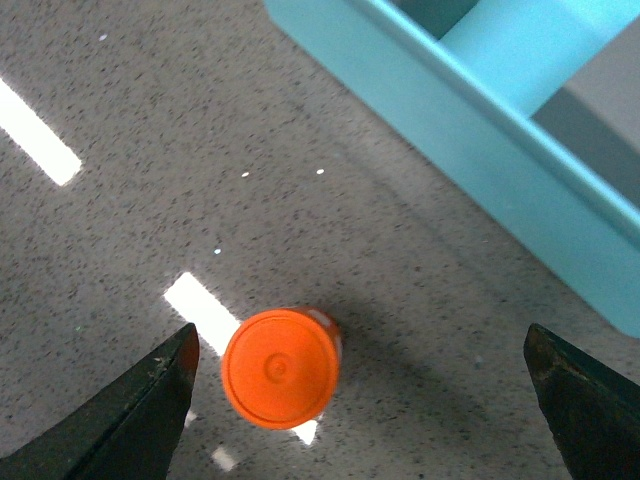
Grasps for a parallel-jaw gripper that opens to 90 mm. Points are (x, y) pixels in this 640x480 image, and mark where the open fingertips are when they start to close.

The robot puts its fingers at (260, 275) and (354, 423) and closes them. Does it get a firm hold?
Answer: Yes

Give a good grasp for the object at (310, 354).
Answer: [[241, 304], [341, 414]]

